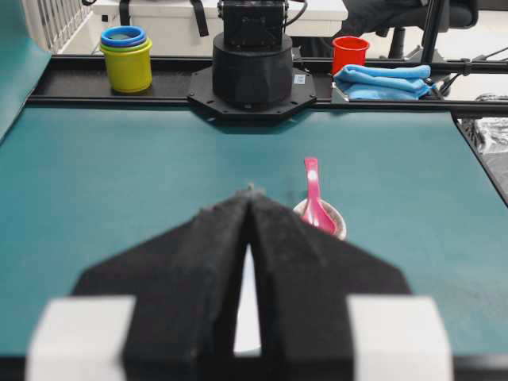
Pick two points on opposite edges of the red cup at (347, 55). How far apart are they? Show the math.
Physical size: about 5.7 cm
Endpoints: (332, 55), (365, 55)
Apparent size = 365 - 332 = 33 px
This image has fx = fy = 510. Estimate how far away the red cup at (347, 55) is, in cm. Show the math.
Distance from the camera = focal length * physical size / apparent size = 510 * 5.7 / 33 = 88.1 cm
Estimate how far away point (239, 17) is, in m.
0.653
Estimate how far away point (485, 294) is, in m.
0.447
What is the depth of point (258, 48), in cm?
68.1
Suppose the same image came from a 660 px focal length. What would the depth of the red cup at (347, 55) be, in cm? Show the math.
Distance from the camera = focal length * physical size / apparent size = 660 * 5.7 / 33 = 114.0 cm
